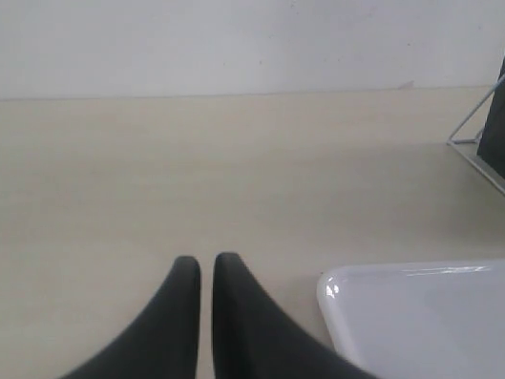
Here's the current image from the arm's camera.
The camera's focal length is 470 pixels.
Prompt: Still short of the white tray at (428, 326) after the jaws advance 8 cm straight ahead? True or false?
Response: true

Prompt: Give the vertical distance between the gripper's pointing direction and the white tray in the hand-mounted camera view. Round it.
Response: In the gripper frame, the vertical correction needed to align with the white tray is 14 cm down.

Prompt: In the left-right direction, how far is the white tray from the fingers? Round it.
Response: Centering the tool tip on the white tray calls for a sideways translation of 16 cm right.

